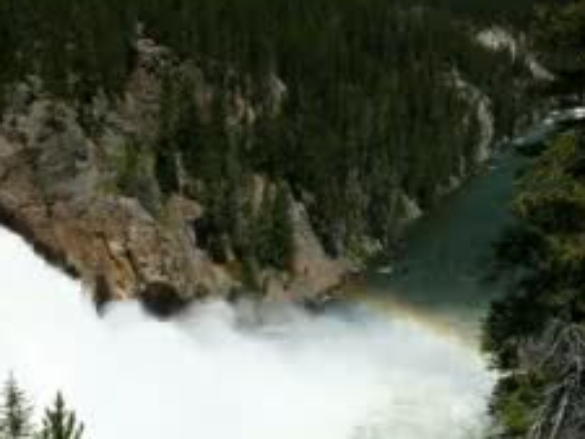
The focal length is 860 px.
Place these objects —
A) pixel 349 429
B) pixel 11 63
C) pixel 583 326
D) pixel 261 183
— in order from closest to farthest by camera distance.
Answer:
pixel 583 326 < pixel 349 429 < pixel 11 63 < pixel 261 183

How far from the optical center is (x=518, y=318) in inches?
541

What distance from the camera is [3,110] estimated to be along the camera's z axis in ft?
196

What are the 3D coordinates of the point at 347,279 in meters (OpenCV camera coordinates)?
(4.52, 4.82, 70.41)

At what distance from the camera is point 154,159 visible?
68239mm

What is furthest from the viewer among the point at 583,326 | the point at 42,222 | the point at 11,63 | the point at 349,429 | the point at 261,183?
the point at 261,183

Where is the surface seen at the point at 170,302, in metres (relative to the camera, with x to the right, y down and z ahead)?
(-7.60, 5.13, 54.32)

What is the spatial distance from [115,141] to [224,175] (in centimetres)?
975

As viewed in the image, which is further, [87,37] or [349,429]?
[87,37]

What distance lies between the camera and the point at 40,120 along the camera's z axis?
61.8 metres

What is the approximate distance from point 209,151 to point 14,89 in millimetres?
15401

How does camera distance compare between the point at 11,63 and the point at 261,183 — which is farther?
the point at 261,183

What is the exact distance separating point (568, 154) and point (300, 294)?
2046 inches

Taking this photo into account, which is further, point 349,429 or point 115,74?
point 115,74

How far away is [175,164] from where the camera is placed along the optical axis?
67.8 meters

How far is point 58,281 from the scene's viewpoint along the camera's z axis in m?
46.8

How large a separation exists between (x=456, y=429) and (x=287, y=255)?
1024 inches

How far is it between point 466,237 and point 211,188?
25.5 m

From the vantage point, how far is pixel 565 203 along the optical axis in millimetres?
12946

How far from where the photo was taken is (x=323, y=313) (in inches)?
2427

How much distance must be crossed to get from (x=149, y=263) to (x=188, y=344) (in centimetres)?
615

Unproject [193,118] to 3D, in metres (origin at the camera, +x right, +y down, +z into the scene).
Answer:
(-8.02, -8.34, 69.77)

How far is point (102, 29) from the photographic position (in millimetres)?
75813
